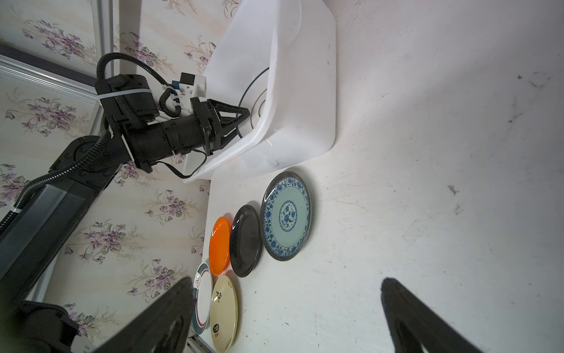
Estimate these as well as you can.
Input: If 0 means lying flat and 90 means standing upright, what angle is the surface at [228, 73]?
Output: 85 degrees
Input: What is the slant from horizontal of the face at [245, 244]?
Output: 3 degrees
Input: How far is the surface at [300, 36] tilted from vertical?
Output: 12 degrees
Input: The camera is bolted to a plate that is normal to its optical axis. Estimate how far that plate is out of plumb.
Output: 35 degrees
